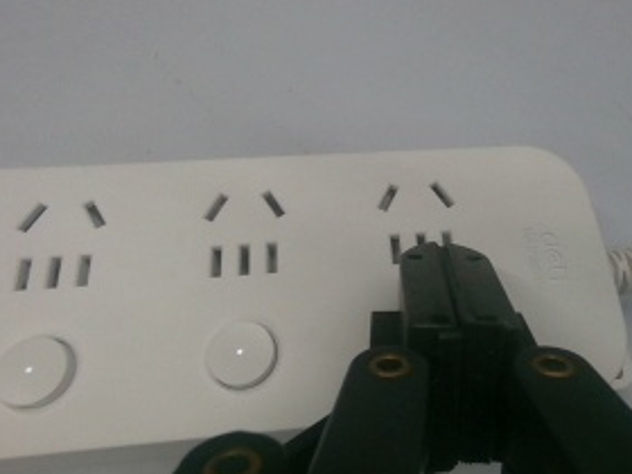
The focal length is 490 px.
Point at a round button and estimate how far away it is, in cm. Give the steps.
Location: (240, 350)
Endpoints: (217, 379), (266, 330)
Span in the image = sqrt((266 - 217)**2 + (379 - 330)**2) = 69 px
Real span ~ 1.4 cm
Depth = focal length * real span / span in the image = 490 * 1.4 / 69 = 9.9 cm
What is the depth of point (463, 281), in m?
0.087
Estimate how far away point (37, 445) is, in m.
0.097
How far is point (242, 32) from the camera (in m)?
0.180
